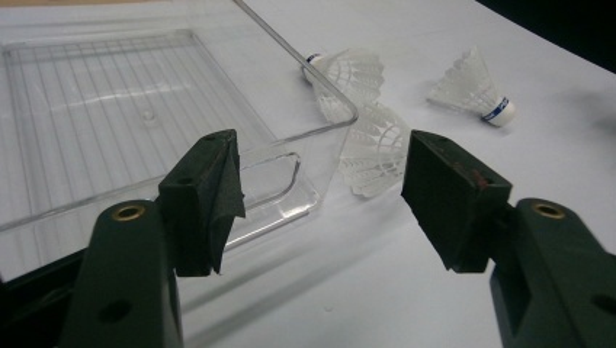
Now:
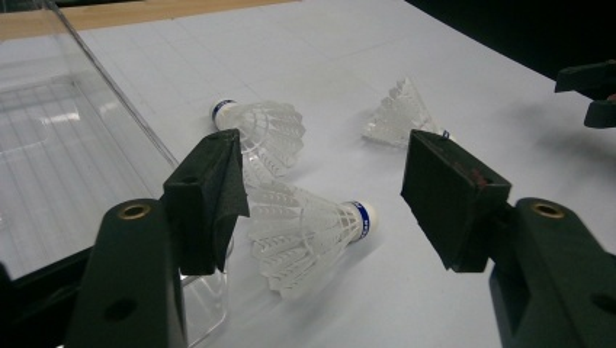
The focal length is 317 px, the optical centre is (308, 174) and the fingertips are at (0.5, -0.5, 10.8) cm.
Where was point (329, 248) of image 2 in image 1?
[400, 172]
